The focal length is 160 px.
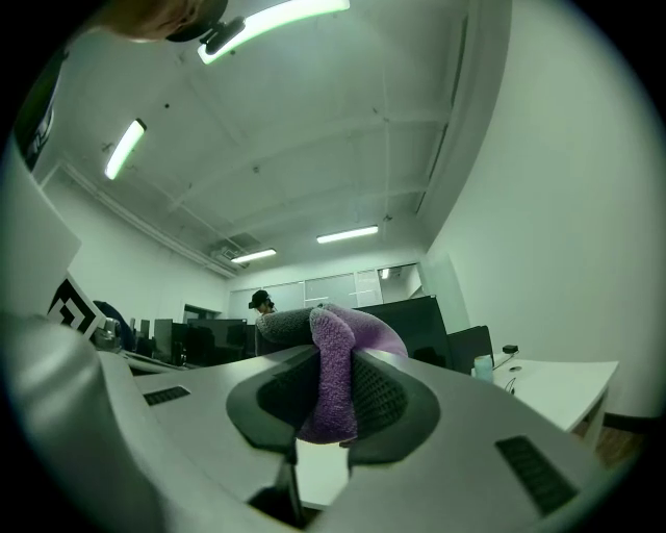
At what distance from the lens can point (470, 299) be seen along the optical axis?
73.53 inches

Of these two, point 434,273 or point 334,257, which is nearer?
point 434,273

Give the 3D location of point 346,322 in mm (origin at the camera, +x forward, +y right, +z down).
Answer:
(104, 6, 36)

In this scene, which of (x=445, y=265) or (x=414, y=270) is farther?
(x=414, y=270)

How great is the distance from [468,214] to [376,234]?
2263 millimetres

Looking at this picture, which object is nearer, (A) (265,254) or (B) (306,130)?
(B) (306,130)

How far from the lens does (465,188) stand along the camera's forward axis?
170.8 cm

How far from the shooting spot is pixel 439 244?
272.1cm

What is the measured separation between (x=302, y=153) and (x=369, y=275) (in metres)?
2.790

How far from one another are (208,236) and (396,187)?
494.3 cm

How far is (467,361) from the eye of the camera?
0.614 m

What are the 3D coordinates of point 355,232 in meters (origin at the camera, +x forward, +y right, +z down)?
(3.078, 0.354, -0.732)

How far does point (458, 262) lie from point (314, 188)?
2925 mm

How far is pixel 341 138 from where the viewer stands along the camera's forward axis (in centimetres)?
206.1

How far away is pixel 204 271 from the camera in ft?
12.562

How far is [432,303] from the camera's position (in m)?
0.711

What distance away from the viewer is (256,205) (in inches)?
121.98
